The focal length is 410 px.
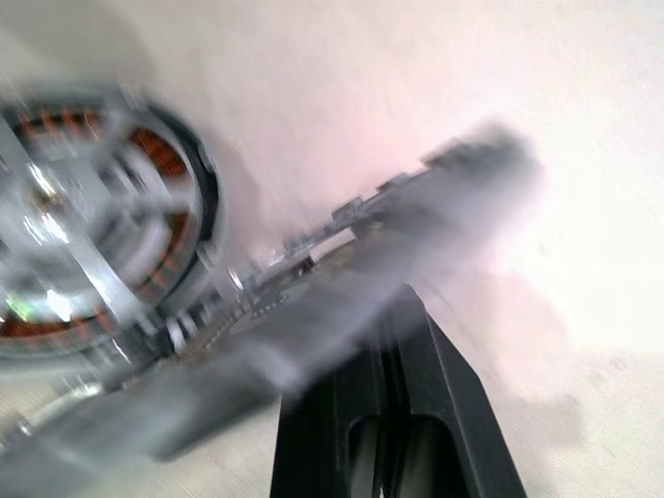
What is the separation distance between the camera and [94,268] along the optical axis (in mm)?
116

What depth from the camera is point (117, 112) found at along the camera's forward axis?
0.13 meters

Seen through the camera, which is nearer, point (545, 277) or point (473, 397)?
point (473, 397)

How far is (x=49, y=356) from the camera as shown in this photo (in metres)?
0.11

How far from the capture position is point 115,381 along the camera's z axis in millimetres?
110

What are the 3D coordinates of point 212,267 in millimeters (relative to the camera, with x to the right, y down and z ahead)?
(-34, 5, 124)

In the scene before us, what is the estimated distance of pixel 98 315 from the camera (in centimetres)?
11.3

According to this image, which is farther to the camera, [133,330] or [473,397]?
[133,330]

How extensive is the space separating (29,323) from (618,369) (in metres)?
0.18

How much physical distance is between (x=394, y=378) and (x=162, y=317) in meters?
0.08

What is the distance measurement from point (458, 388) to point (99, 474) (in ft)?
0.33

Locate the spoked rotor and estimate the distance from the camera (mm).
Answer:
[63, 223], 117 mm

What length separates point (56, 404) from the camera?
11.3 centimetres

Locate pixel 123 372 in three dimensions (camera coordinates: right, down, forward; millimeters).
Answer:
(-55, 33, 111)

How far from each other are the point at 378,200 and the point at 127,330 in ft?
0.27

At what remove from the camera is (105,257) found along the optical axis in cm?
12.0

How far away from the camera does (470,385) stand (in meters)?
0.07
